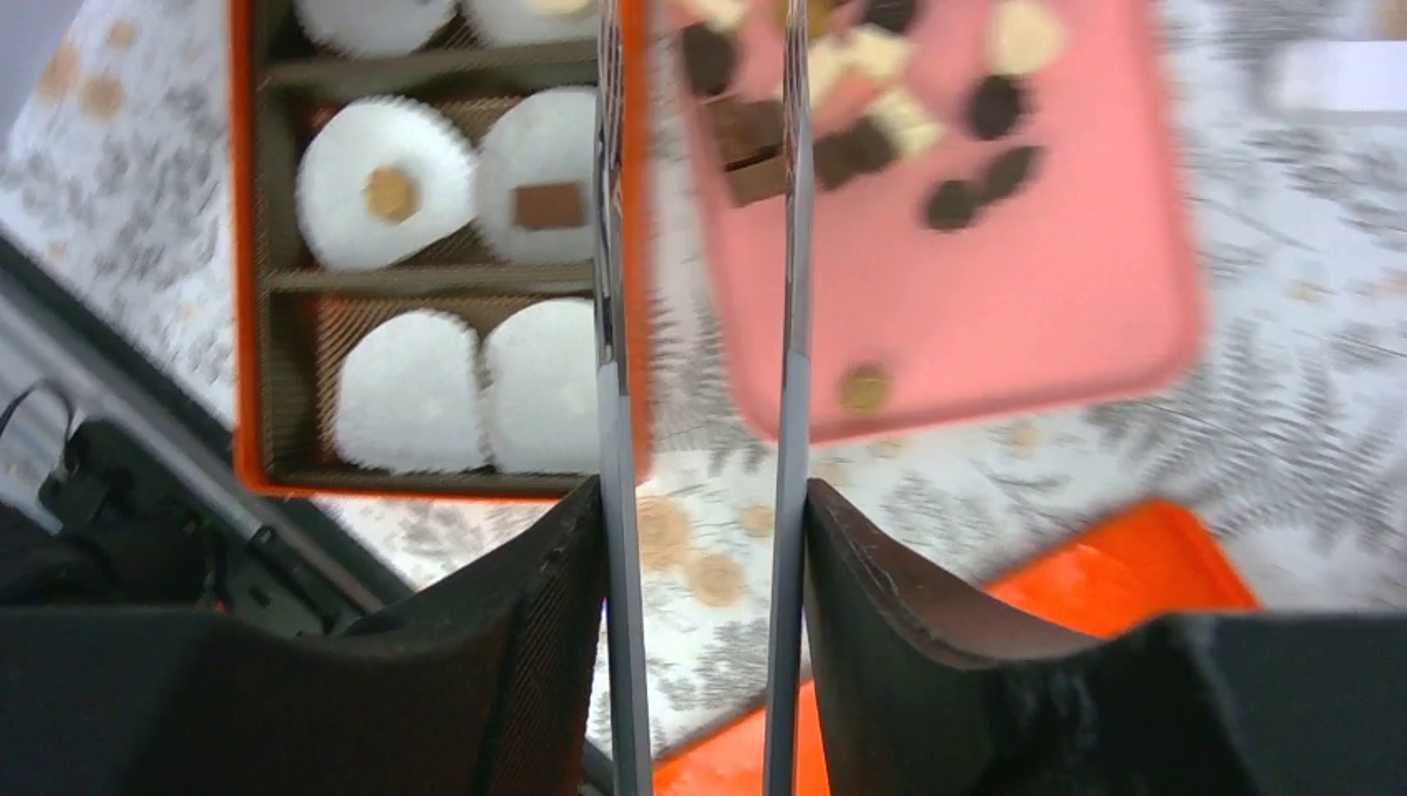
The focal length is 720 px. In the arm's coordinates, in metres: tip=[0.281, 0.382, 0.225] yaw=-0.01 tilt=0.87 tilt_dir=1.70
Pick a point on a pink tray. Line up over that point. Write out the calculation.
Pink tray: pixel (1022, 314)
Going straight down, the gripper lands at: (780, 435)
Gap right in the image ≈ 0.117 m
Gap up in the image ≈ 0.058 m
Image right, in the arm's axes = (cos(yaw), sin(yaw)) = (cos(-0.01), sin(-0.01)) = (1.000, -0.010)
Image up, in the arm's axes = (-sin(yaw), cos(yaw)) = (0.010, 1.000)
Move = gap right × image right + gap up × image up = 0.117 × (1.000, -0.010) + 0.058 × (0.010, 1.000) = (0.118, 0.057) m
New position = tip + move = (0.281, 0.382) + (0.118, 0.057) = (0.399, 0.439) m
Distance to move = √(0.118² + 0.057²) = 0.131 m
Already lined up (within 0.02 m)? 0.131 ≥ 0.02, so no
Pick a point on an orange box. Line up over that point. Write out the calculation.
Orange box: pixel (256, 476)
Going straight down, the gripper lands at: (780, 435)
Gap right in the image ≈ -0.260 m
Gap up in the image ≈ -0.020 m
Image right, in the arm's axes = (cos(yaw), sin(yaw)) = (cos(-0.01), sin(-0.01)) = (1.000, -0.010)
Image up, in the arm's axes = (-sin(yaw), cos(yaw)) = (0.010, 1.000)
Move = gap right × image right + gap up × image up = -0.260 × (1.000, -0.010) + (-0.020) × (0.010, 1.000) = (-0.260, -0.017) m
New position = tip + move = (0.281, 0.382) + (-0.260, -0.017) = (0.021, 0.365) m
Distance to move = √((-0.260)² + (-0.017)²) = 0.261 m
Already lined up (within 0.02 m)? 0.261 ≥ 0.02, so no
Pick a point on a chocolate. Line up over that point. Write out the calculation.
Chocolate: pixel (999, 95)
Going straight down, the gripper lands at: (780, 435)
Gap right in the image ≈ 0.102 m
Gap up in the image ≈ 0.157 m
Image right, in the arm's axes = (cos(yaw), sin(yaw)) = (cos(-0.01), sin(-0.01)) = (1.000, -0.010)
Image up, in the arm's axes = (-sin(yaw), cos(yaw)) = (0.010, 1.000)
Move = gap right × image right + gap up × image up = 0.102 × (1.000, -0.010) + 0.157 × (0.010, 1.000) = (0.104, 0.156) m
New position = tip + move = (0.281, 0.382) + (0.104, 0.156) = (0.385, 0.538) m
Distance to move = √(0.104² + 0.156²) = 0.187 m
Already lined up (within 0.02 m)? 0.187 ≥ 0.02, so no
